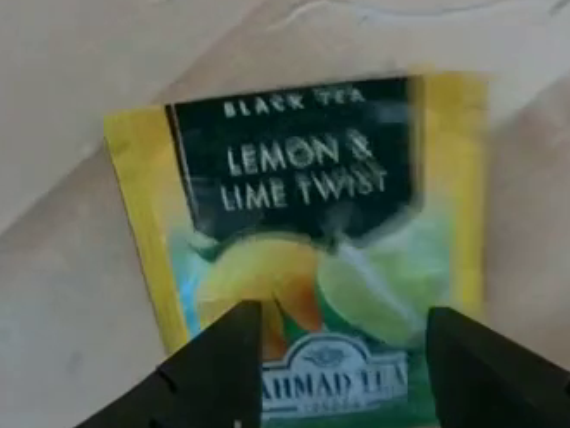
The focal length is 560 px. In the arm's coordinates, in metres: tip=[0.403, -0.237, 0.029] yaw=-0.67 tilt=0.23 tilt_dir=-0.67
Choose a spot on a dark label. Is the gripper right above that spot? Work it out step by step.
Dark label: pixel (294, 156)
Spot straight below the gripper: (353, 328)
Offset right in the image ≈ -0.010 m
Offset up in the image ≈ 0.034 m
Image right, in the arm's axes = (cos(yaw), sin(yaw)) = (cos(-0.67), sin(-0.67)) = (0.784, -0.621)
Image up, in the arm's axes = (-sin(yaw), cos(yaw)) = (0.621, 0.784)
Move = offset right × image right + offset up × image up = -0.010 × (0.784, -0.621) + 0.034 × (0.621, 0.784) = (0.013, 0.033) m
Goal = tip + move = (0.403, -0.237) + (0.013, 0.033) = (0.416, -0.204) m
Distance to move = √(0.013² + 0.033²) = 0.035 m
Lined up (within 0.02 m)? 0.035 ≥ 0.02, so no
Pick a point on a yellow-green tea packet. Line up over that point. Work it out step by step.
Yellow-green tea packet: pixel (303, 188)
Spot straight below the gripper: (353, 328)
Offset right in the image ≈ -0.009 m
Offset up in the image ≈ 0.027 m
Image right, in the arm's axes = (cos(yaw), sin(yaw)) = (cos(-0.67), sin(-0.67)) = (0.784, -0.621)
Image up, in the arm's axes = (-sin(yaw), cos(yaw)) = (0.621, 0.784)
Move = offset right × image right + offset up × image up = -0.009 × (0.784, -0.621) + 0.027 × (0.621, 0.784) = (0.010, 0.027) m
Goal = tip + move = (0.403, -0.237) + (0.010, 0.027) = (0.413, -0.210) m
Distance to move = √(0.010² + 0.027²) = 0.029 m
Already lined up (within 0.02 m)? 0.029 ≥ 0.02, so no
